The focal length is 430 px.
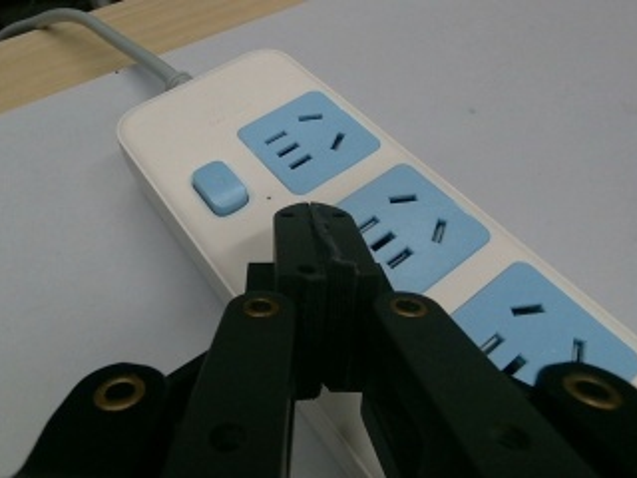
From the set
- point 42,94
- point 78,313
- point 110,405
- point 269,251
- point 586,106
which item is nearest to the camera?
point 110,405

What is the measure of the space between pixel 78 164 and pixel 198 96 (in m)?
0.062

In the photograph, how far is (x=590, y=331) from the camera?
10.6 centimetres

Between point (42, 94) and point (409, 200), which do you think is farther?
point (42, 94)

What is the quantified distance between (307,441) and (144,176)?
9.1 centimetres

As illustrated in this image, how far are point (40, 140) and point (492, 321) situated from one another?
18.3 centimetres

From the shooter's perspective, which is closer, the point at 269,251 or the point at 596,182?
the point at 269,251

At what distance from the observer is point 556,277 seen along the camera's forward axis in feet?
0.374

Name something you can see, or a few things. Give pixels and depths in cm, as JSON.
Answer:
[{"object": "blue rocker switch", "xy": [219, 186], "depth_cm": 12.4}]

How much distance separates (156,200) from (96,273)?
3.5 centimetres

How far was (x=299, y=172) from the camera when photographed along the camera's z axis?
0.424ft

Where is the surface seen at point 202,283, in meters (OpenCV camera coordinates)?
(-0.039, 0.015, 0.140)

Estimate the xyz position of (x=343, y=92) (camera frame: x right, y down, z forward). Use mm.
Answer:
(10, -64, 191)

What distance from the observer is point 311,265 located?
0.261 ft

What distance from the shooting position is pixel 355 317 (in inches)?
3.09

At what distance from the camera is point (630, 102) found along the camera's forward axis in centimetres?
19.2

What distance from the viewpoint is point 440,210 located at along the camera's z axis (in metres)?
0.123

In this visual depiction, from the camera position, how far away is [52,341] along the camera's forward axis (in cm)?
12.8
